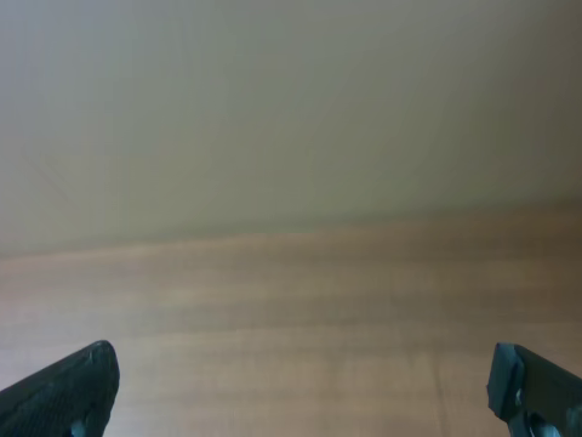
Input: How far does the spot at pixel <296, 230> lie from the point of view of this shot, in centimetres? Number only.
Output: 69.3
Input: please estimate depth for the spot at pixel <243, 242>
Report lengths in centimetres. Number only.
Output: 68.4
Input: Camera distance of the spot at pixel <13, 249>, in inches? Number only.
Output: 30.9
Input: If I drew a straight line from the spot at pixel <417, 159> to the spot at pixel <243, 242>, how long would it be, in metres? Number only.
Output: 0.321
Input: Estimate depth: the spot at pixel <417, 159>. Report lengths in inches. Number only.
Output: 24.3
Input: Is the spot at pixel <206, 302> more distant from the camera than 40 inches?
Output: no
